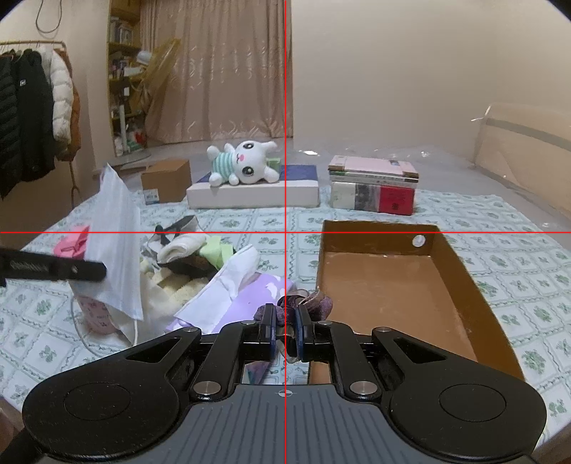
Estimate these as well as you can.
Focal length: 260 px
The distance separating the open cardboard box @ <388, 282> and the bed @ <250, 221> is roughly 13.6 in.
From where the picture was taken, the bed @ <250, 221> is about 24.2 in away.
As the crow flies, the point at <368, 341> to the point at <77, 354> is 15.1 in.
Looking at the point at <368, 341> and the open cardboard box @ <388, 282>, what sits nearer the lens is the point at <368, 341>.
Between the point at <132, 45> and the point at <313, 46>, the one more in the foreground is the point at <313, 46>.
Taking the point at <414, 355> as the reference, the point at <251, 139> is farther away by 77.8 in.
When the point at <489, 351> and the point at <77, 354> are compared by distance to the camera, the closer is the point at <489, 351>.
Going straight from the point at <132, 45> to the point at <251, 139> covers 59.0 in.
